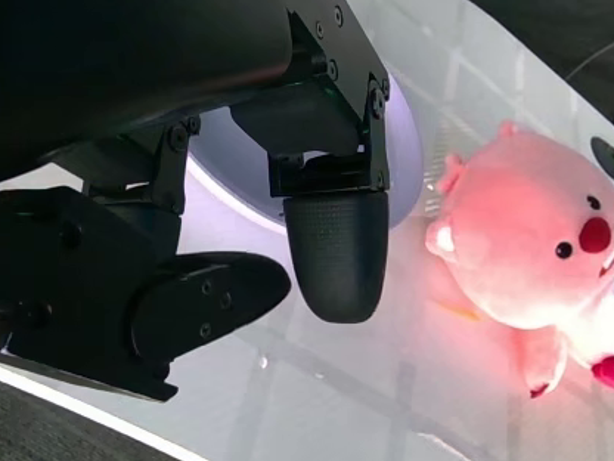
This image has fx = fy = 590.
Query: Estimate the camera's range to the doll at (545, 256).
a. 8.3 inches b. 21.8 inches c. 13.5 inches d. 5.1 inches
Result: c
Query: how far the surface at (194, 229) from the surface at (354, 346)
a. 4.3 inches b. 6.7 inches
Result: a
Query: Length of the straight line joining the surface at (37, 352) and the doll at (545, 256)?
a. 19.7 inches b. 31.4 inches c. 12.4 inches d. 50.1 inches
Result: c
Query: What is the depth value of the surface at (56, 433)?
a. 116.2 inches b. 61.9 inches c. 32.9 inches d. 17.5 inches
Result: c
Query: The surface at (405, 268) is less than 30 inches from camera, true?
a. Yes b. No
Result: a
Query: Estimate depth: the surface at (37, 352).
a. 3.2 inches b. 6.4 inches
Result: a
